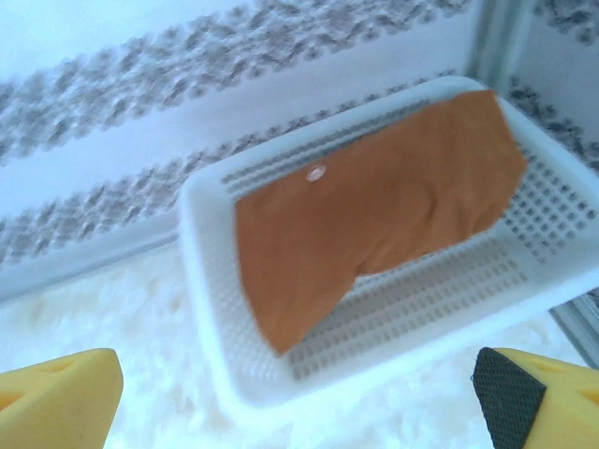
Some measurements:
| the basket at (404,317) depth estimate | 37 cm |
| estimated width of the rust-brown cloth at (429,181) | 12 cm |
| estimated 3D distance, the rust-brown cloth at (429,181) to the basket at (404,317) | 14 cm |
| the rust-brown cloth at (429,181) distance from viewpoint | 32 cm |
